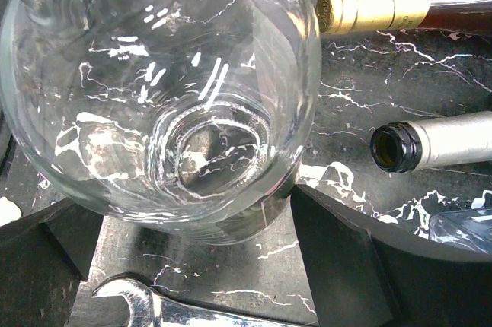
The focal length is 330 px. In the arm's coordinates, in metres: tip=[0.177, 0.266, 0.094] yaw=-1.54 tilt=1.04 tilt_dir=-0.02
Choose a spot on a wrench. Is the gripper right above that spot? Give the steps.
Wrench: at (145, 308)
Spot straight below the gripper: (187, 194)
Gap right in the image ≈ -0.027 m
Gap up in the image ≈ -0.072 m
Image right, in the arm's axes = (cos(yaw), sin(yaw)) = (cos(-1.54), sin(-1.54)) = (0.031, -1.000)
Image up, in the arm's axes = (-sin(yaw), cos(yaw)) = (1.000, 0.031)
Move = gap right × image right + gap up × image up = -0.027 × (0.031, -1.000) + (-0.072) × (1.000, 0.031) = (-0.073, 0.025) m
New position = tip + move = (0.177, 0.266) + (-0.073, 0.025) = (0.104, 0.291) m
Length of the move = √((-0.073)² + 0.025²) = 0.077 m
Lined up (within 0.02 m)? 0.077 ≥ 0.02, so no
